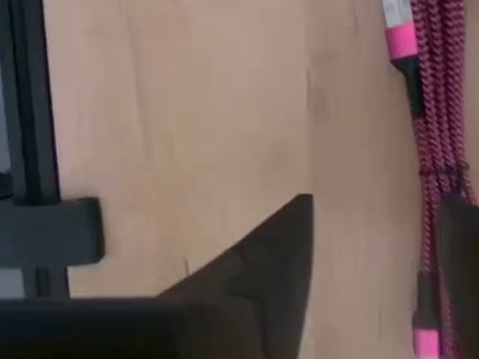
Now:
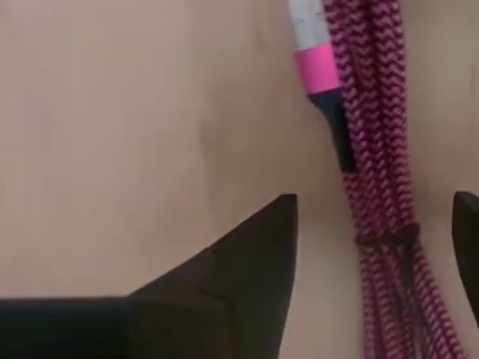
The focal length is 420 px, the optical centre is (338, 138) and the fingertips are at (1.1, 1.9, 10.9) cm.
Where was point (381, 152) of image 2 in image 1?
[444, 102]
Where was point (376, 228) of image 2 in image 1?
[436, 161]
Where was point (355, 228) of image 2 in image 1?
[420, 161]
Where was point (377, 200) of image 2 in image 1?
[438, 139]
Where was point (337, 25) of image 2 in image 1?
[418, 8]
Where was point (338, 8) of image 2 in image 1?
out of view
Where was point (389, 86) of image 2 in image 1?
[453, 52]
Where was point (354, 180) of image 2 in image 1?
[422, 124]
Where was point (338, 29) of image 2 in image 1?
[419, 11]
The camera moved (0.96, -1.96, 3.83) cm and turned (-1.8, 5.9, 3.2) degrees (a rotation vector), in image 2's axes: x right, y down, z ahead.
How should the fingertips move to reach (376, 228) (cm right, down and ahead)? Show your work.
Same point in image 1: (436, 161)
Lens distortion: small
Without the rotation = (436, 161) rotated by (1.8, -5.9, -3.2) degrees = (392, 143)
Parallax in y = 143 - 228 = -85 px
Pixels from centre = 143 - 138 = 5 px
Depth = (focal length * move down - pixels from centre * move ahead) / parallax = (420 * (-1.96) - 5 * 3.83) / (-85) = (-823.2 - 19.15) / (-85) = -842.35 / (-85) = 9.9 cm
Right of the camera = (x - centre x) * depth / focal length = (376 - 338) * 9.9 / 420 = 0.9 cm
Down from the camera = (y - centre y) * depth / focal length = (228 - 138) * 9.9 / 420 = 2.1 cm
From the fingertips = (right, down, depth) - fingertips = (0.9, 2.1, 9.9) - (1.1, 1.9, 10.9) = (-0.2, 0.2, -1.0) cm
If I closed now, would that point be between the fingertips? yes
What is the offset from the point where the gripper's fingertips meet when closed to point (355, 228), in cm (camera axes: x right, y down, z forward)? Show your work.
Same point in image 1: (420, 161)
Lens distortion: small
Without the rotation = (420, 161) rotated by (1.8, -5.9, -3.2) degrees = (377, 144)
Parallax in y = 144 - 228 = -84 px
Pixels from centre = 144 - 138 = 6 px
Depth = (focal length * move down - pixels from centre * move ahead) / parallax = (420 * (-1.96) - 6 * 3.83) / (-84) = (-823.2 - 22.98) / (-84) = -846.18 / (-84) = 10.1 cm
Right of the camera = (x - centre x) * depth / focal length = (355 - 338) * 10.1 / 420 = 0.4 cm
Down from the camera = (y - centre y) * depth / focal length = (228 - 138) * 10.1 / 420 = 2.2 cm
From the fingertips = (right, down, depth) - fingertips = (0.4, 2.2, 10.1) - (1.1, 1.9, 10.9) = (-0.7, 0.3, -0.8) cm
If I closed now, would that point be between the fingertips? yes
